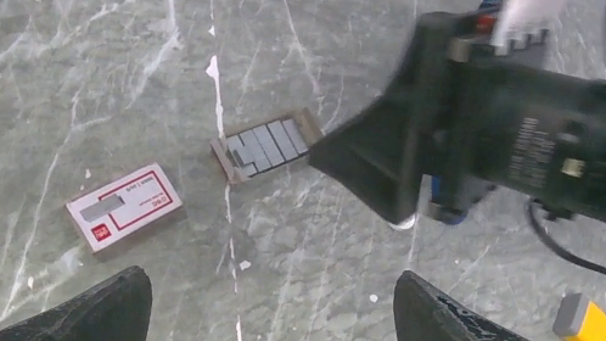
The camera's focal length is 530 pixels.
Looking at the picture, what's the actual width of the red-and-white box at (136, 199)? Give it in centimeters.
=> Around 3.7 centimetres
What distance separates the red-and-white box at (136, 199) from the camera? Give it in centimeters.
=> Around 35.9 centimetres
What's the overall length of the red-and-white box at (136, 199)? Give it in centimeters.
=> Around 6.8 centimetres
